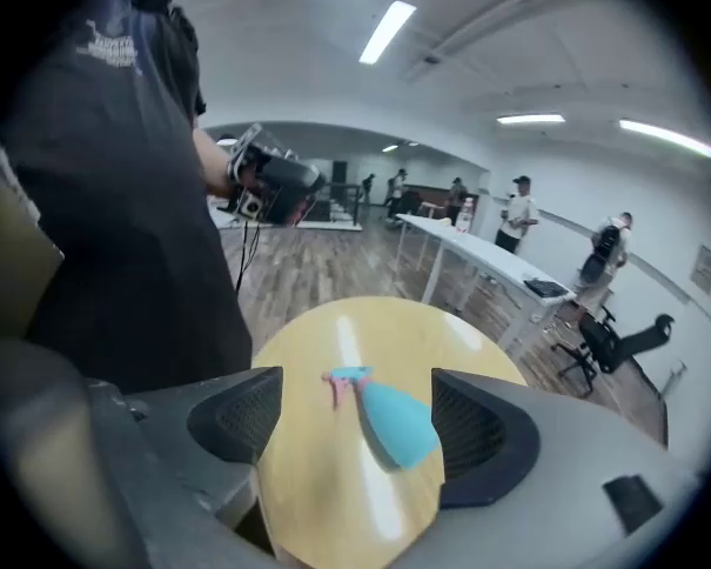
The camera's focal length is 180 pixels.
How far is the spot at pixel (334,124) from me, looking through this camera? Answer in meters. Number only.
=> 2.731
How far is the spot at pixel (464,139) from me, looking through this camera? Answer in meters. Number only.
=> 3.204
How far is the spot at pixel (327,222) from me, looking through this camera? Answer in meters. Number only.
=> 4.020
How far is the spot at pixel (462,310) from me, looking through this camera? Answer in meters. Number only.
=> 1.851
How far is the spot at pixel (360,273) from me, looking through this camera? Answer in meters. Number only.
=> 2.302
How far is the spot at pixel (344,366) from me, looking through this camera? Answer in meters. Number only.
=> 0.359
